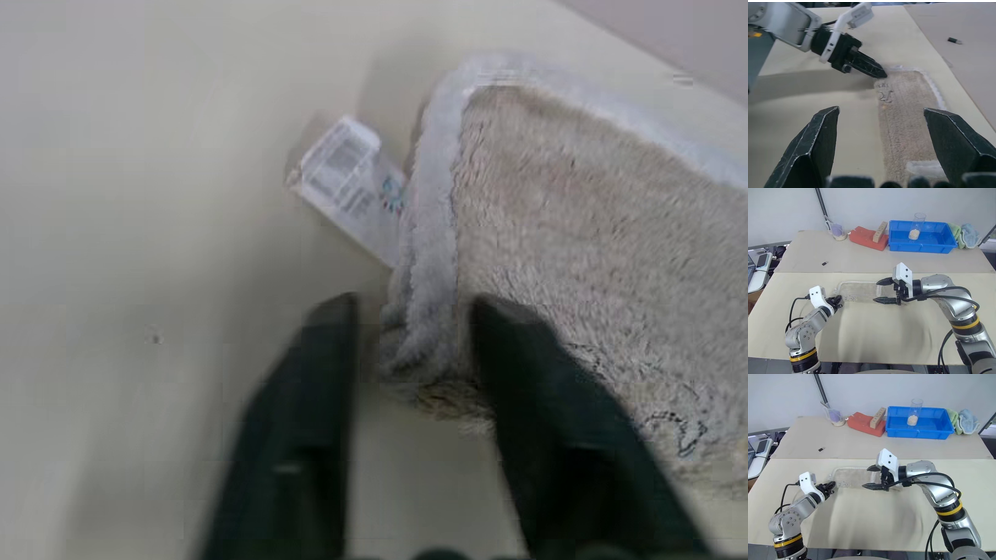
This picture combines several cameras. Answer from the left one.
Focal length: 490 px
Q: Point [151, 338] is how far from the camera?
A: 0.091 m
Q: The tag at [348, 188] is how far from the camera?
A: 0.116 m
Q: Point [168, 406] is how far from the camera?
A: 0.087 m
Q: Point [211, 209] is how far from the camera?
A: 0.105 m
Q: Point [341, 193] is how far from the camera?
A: 0.115 m
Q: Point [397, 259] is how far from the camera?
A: 0.113 m
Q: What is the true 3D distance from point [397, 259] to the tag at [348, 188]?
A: 0.021 m
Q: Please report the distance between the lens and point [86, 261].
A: 0.092 m
